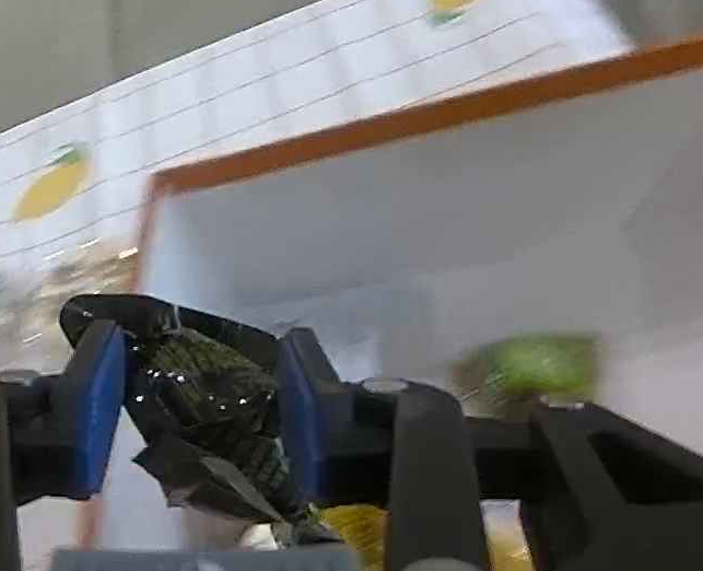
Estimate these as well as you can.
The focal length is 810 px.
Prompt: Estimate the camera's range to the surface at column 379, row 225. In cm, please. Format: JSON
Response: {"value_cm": 39.8}

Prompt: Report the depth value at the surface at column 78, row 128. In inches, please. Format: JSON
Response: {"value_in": 24.5}

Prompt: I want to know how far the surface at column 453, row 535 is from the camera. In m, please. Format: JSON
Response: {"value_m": 0.070}

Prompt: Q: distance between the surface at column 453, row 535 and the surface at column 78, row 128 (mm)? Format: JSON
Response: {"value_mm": 615}

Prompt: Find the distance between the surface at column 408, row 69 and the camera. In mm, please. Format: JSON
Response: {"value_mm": 546}

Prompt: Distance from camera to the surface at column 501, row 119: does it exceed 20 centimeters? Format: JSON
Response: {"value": true}

